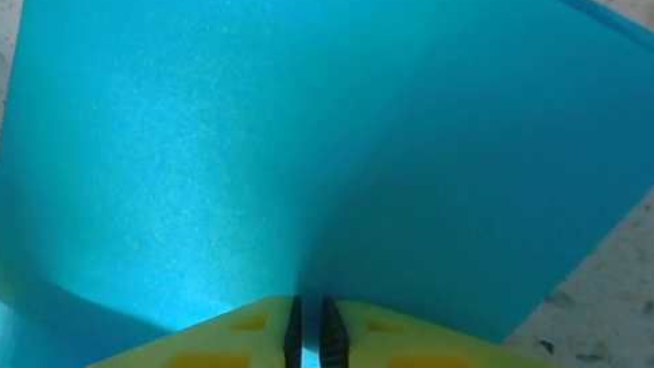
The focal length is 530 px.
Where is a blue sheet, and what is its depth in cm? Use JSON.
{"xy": [286, 86], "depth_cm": 8.1}
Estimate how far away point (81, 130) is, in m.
0.10
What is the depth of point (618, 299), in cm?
7.2
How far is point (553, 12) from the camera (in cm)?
6.3
